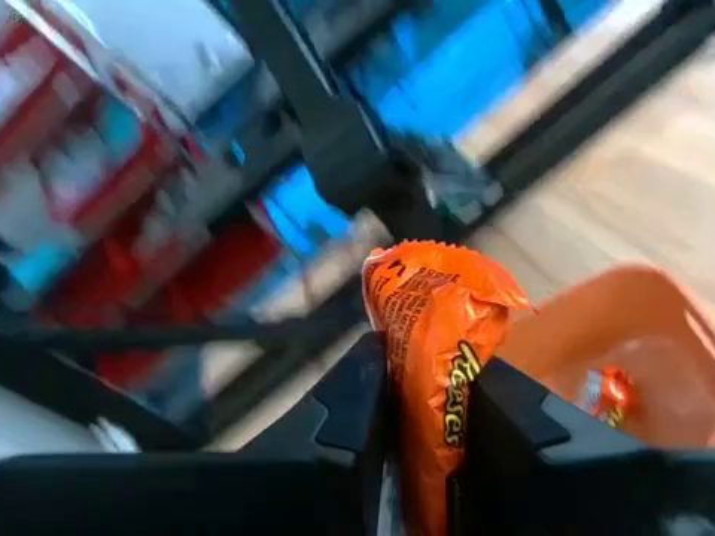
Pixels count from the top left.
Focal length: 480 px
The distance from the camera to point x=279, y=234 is 2240 mm.
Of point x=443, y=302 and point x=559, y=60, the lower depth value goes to point x=443, y=302.
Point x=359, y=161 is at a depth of 405 mm.
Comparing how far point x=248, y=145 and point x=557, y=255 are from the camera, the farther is point x=248, y=145.
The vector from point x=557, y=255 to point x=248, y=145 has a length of 771 mm.
